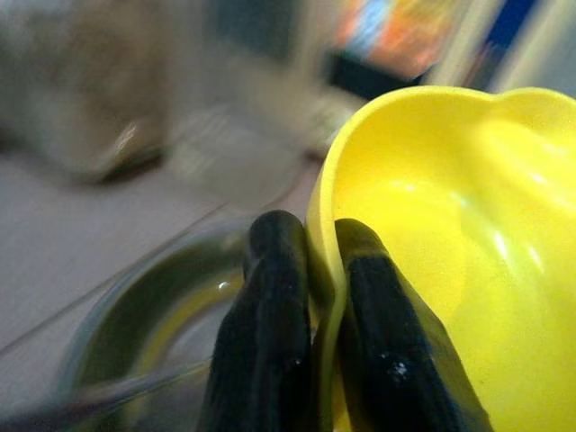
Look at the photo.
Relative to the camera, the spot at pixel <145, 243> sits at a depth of 20.1 centimeters.
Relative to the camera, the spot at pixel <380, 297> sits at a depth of 6.3 centimeters.
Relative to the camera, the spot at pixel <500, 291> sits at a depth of 14.4 centimeters.
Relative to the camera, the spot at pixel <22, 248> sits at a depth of 18.4 centimeters.
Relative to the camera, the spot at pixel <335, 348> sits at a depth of 6.7 centimeters.
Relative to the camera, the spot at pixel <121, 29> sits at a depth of 16.8 centimeters.
